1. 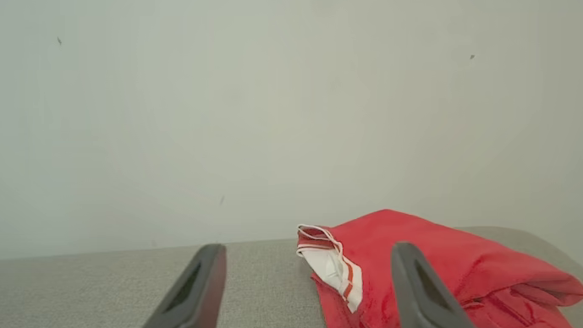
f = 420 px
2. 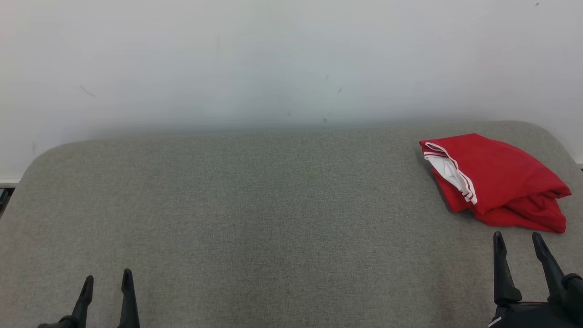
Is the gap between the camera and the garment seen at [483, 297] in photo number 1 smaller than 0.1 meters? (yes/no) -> no
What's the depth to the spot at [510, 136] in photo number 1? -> ~0.62 meters
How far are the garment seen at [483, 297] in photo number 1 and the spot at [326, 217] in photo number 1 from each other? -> ~0.37 meters
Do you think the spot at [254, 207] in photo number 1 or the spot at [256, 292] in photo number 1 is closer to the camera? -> the spot at [256, 292] in photo number 1
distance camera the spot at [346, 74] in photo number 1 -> ~0.59 meters
